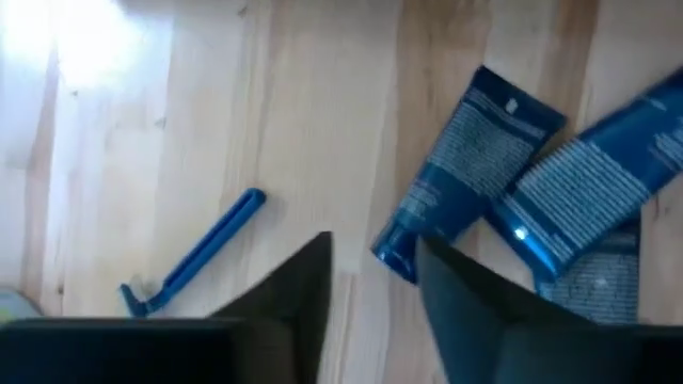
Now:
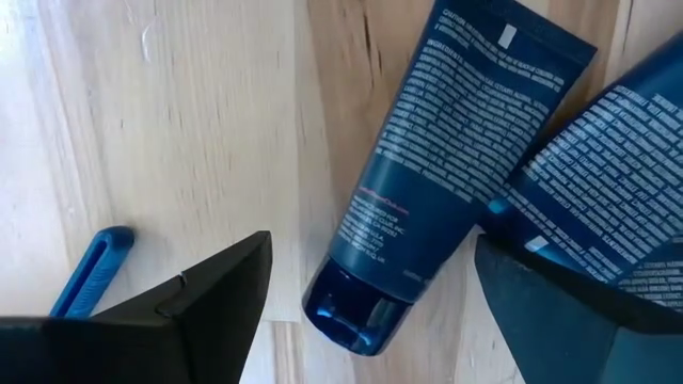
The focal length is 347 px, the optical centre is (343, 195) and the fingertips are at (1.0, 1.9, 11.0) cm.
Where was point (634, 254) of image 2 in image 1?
[581, 241]
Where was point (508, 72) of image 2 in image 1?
[510, 125]
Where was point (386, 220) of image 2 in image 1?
[428, 197]
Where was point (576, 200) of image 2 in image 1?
[547, 204]
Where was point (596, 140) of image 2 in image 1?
[559, 168]
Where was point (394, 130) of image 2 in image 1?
[438, 148]
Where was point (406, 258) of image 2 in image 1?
[438, 219]
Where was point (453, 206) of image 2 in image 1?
[469, 194]
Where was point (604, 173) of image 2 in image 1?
[564, 189]
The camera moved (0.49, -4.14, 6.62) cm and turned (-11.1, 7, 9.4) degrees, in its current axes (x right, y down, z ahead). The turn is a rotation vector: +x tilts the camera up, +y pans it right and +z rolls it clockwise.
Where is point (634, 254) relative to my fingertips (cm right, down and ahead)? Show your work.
Same point in image 1: (581, 241)
Lens distortion: small
Without the rotation = (581, 241) rotated by (11.1, -7, -9.4) degrees = (523, 139)
Disparity in y = 139 − 254 = -115 px
Pixels from centre = 139 − 195 = -56 px
Depth = (focal length × move down − pixels from centre × move ahead) ÷ disparity = (347 × (-4.14) − (-56) × 6.62) ÷ (-115) = (-1436.58 − (-370.72)) ÷ (-115) = -1065.86 ÷ (-115) = 9.3 cm
Right of the camera = (x − centre x) × depth ÷ focal length = (634 − 343) × 9.3 ÷ 347 = 7.8 cm
Down from the camera = (y − centre y) × depth ÷ focal length = (254 − 195) × 9.3 ÷ 347 = 1.6 cm
From the fingertips = (right, down, depth) − fingertips = (7.8, 1.6, 9.3) − (1.0, 1.9, 11.0) = (6.8, -0.3, -1.7) cm
Is that point where the fingertips would close? no
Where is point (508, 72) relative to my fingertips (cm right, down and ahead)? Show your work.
Same point in image 1: (510, 125)
Lens distortion: small
Without the rotation = (510, 125) rotated by (11.1, -7, -9.4) degrees = (450, 33)
Disparity in x = 450 − 508 = -58 px
Pixels from centre = 450 − 343 = 107 px
Depth = (focal length × move right − pixels from centre × move ahead) ÷ disparity = (347 × 0.49 − 107 × 6.62) ÷ (-58) = (170.03 − 708.34) ÷ (-58) = -538.31 ÷ (-58) = 9.3 cm
Right of the camera = (x − centre x) × depth ÷ focal length = (508 − 343) × 9.3 ÷ 347 = 4.4 cm
Down from the camera = (y − centre y) × depth ÷ focal length = (72 − 195) × 9.3 ÷ 347 = -3.3 cm
From the fingertips = (right, down, depth) − fingertips = (4.4, -3.3, 9.3) − (1.0, 1.9, 11.0) = (3.4, -5.2, -1.7) cm
Is that point where the fingertips would close? no
